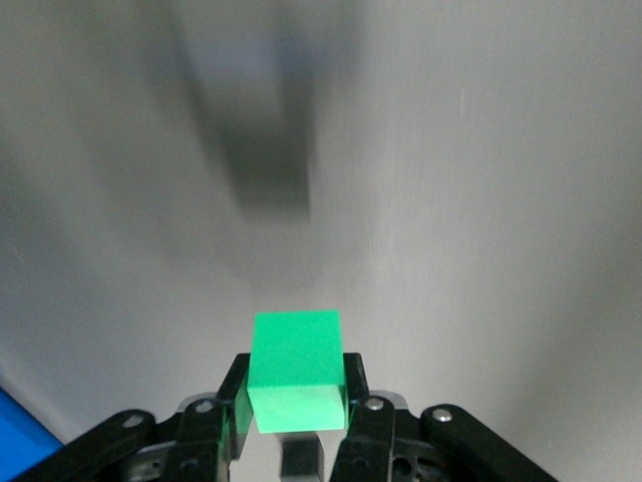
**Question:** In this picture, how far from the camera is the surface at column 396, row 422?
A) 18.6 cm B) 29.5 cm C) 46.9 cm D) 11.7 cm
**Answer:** D

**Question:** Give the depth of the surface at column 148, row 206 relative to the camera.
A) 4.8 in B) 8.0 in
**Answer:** B

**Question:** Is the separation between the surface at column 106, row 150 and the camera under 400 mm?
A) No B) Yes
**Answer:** B

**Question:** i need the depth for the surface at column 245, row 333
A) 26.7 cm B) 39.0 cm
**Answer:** A

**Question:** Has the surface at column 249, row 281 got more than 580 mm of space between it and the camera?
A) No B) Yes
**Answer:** A

